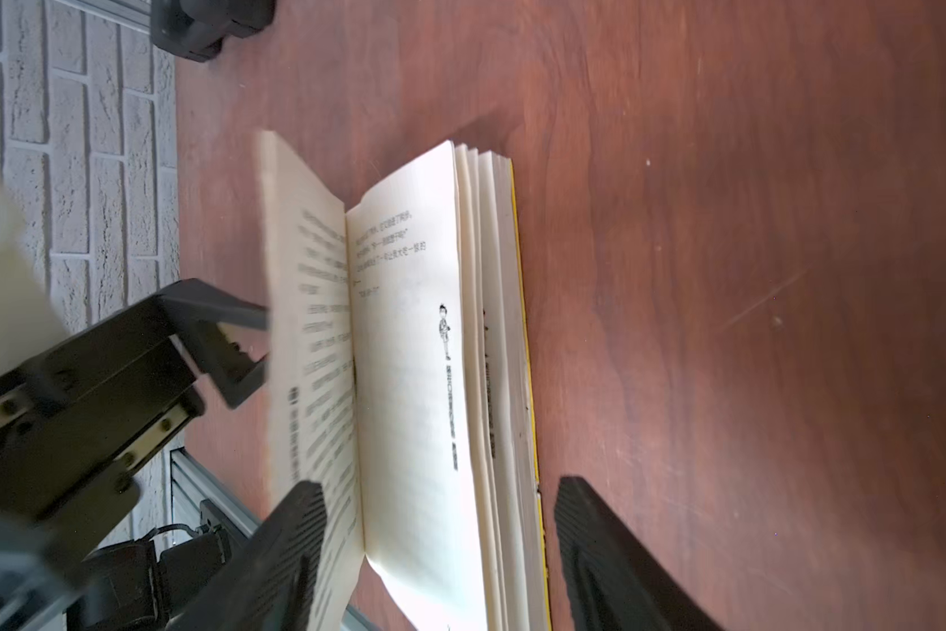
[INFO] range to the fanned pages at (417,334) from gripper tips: 3.4 inches.
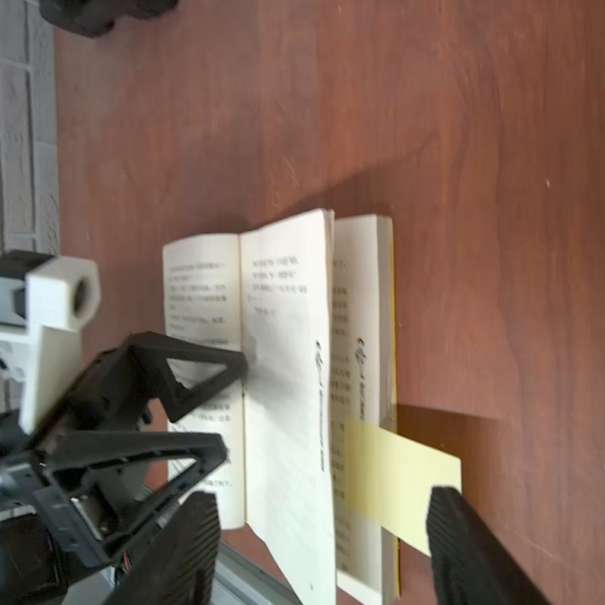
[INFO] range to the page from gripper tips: 6.9 inches.
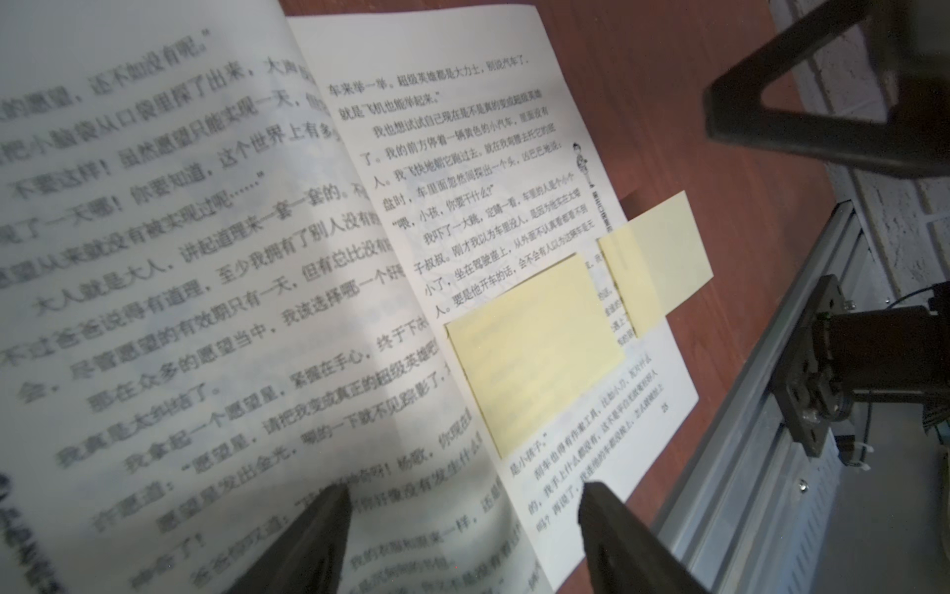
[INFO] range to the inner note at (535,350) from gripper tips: 2.6 inches.
